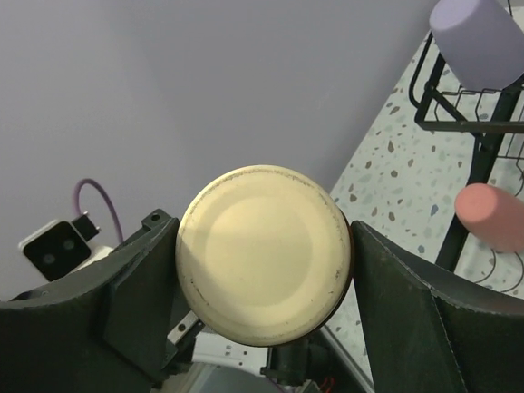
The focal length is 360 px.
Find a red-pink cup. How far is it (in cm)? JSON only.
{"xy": [490, 212], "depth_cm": 42.9}
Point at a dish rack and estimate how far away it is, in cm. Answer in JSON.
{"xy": [507, 152], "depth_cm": 56.7}
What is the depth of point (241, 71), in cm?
69.1
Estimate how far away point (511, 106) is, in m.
0.550
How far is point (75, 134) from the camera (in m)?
0.610
